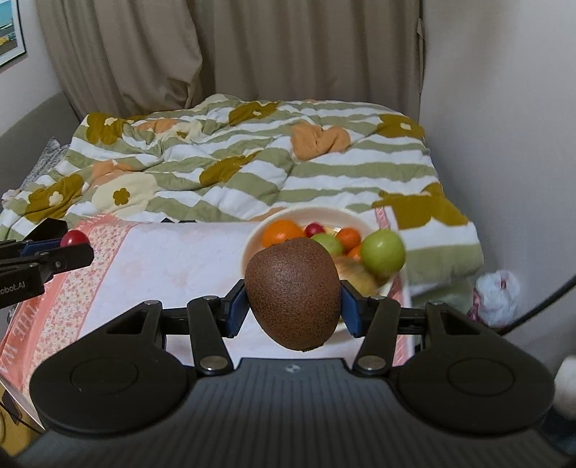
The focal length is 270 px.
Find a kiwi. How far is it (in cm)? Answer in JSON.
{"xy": [291, 282], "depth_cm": 11.9}
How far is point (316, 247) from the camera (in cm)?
13.5
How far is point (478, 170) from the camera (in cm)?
73.7
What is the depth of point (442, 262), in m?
0.485
